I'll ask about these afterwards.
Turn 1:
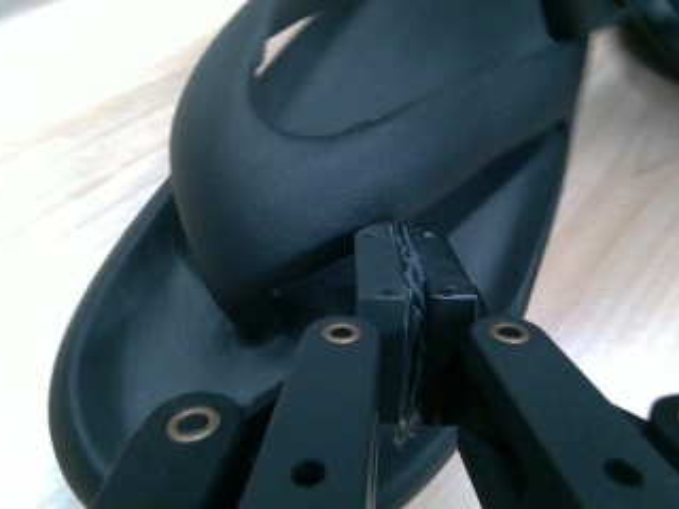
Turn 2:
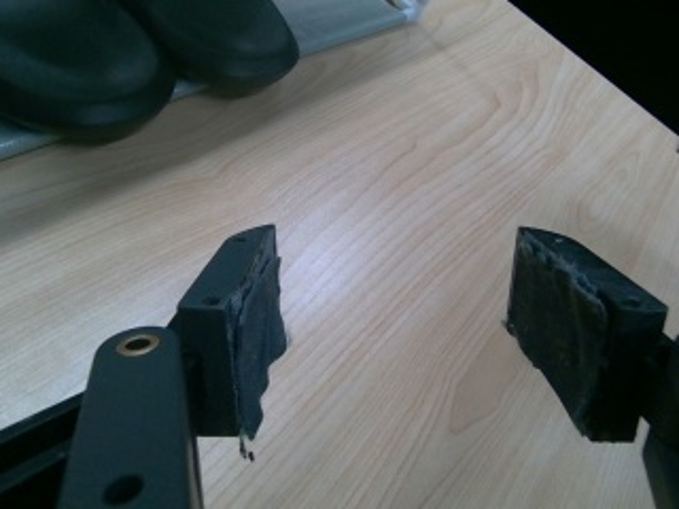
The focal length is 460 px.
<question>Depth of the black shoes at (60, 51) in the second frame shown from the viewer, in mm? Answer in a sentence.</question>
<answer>The camera sees the black shoes at (60, 51) in the second frame shown at a depth of 213 millimetres.</answer>
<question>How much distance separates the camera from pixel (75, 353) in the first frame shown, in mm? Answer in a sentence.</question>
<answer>From where the picture was taken, pixel (75, 353) in the first frame shown is about 106 millimetres away.</answer>
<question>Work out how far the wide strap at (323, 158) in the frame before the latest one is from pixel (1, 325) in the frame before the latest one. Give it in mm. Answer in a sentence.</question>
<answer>The Euclidean distance from the wide strap at (323, 158) in the frame before the latest one to pixel (1, 325) in the frame before the latest one measures 102 millimetres.</answer>
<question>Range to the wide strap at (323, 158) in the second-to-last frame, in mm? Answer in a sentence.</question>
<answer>The image puts the wide strap at (323, 158) in the second-to-last frame at a depth of 94 millimetres.</answer>
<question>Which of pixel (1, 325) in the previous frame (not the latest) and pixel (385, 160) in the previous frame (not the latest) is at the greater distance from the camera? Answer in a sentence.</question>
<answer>Comparing how far pixel (1, 325) in the previous frame (not the latest) and pixel (385, 160) in the previous frame (not the latest) are from the camera, the farther is pixel (1, 325) in the previous frame (not the latest).</answer>
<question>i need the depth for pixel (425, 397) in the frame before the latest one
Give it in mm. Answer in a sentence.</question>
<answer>The z-distance from the camera to pixel (425, 397) in the frame before the latest one is 82 millimetres.</answer>
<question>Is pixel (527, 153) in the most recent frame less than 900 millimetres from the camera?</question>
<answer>yep</answer>
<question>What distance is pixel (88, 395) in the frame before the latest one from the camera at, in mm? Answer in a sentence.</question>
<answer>The estimated depth of pixel (88, 395) in the frame before the latest one from the camera is 104 millimetres.</answer>
